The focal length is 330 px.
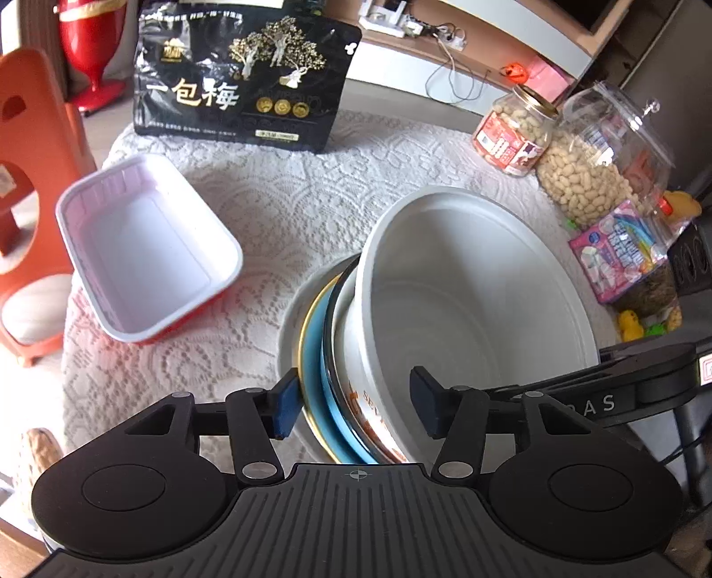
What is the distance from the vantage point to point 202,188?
29.7cm

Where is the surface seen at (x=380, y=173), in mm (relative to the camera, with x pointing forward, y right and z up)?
(393, 29, 149)

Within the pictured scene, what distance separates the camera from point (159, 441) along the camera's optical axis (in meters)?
0.06

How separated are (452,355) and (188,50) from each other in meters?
0.37

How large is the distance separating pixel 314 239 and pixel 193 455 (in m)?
0.26

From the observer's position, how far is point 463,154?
0.50m

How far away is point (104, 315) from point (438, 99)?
1872 millimetres

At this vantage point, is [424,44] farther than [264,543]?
Yes

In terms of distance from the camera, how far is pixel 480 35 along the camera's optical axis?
57.79 inches

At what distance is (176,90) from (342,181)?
0.22m

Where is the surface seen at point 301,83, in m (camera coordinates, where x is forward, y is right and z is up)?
(0.300, -0.059, 0.223)

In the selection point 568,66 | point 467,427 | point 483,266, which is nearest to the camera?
point 467,427

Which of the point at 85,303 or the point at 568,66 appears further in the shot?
the point at 568,66

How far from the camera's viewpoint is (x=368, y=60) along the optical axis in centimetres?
133.6

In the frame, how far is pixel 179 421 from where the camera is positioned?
0.07 meters

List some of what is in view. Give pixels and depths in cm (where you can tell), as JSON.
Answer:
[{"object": "blue plate", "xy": [314, 383]}, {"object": "black snack bag", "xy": [240, 76], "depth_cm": 27.4}, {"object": "lace tablecloth", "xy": [277, 208]}, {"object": "empty rectangular tray", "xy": [147, 249], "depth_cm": 24.5}, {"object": "white bowl", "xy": [471, 293], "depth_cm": 19.0}]

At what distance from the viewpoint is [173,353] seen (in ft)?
0.70

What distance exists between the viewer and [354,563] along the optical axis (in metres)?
0.04
